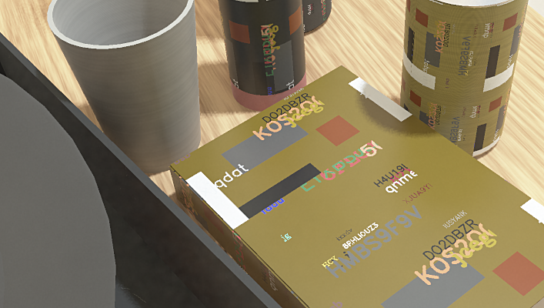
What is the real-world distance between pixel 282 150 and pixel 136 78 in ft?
0.315

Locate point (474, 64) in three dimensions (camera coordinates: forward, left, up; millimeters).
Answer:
(421, -111, 49)

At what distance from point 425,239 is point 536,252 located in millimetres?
56

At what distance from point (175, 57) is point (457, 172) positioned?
17.2 centimetres

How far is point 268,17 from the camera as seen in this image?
0.470m

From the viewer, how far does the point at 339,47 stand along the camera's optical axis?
0.568 metres

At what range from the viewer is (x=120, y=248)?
0.448 meters

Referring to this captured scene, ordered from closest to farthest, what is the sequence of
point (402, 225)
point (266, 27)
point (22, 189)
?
1. point (22, 189)
2. point (402, 225)
3. point (266, 27)

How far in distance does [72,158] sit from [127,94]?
10.2cm

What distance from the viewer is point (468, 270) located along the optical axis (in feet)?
1.263

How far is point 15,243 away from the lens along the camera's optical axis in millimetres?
336

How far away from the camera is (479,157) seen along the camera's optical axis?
0.480m

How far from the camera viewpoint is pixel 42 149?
1.117 ft

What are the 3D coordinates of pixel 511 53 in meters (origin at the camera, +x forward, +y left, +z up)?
(0.427, -0.134, 0.056)

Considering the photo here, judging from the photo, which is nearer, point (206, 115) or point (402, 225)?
point (402, 225)

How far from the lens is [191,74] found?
17.86 inches

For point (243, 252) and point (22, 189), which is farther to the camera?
point (243, 252)
